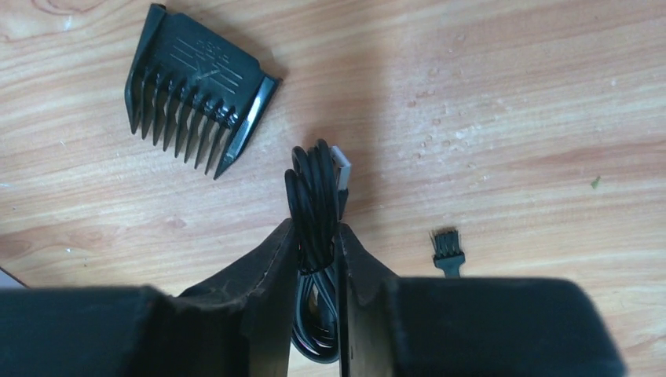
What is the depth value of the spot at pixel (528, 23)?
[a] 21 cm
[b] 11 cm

[b]

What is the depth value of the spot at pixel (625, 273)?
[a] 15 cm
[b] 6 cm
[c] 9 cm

[a]

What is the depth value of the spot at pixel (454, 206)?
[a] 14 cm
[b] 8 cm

[a]

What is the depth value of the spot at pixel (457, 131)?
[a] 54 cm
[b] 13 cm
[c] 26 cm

[b]

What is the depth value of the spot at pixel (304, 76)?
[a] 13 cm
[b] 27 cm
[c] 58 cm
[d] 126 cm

[a]

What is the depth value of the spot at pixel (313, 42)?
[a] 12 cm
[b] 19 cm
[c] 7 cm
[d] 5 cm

[a]

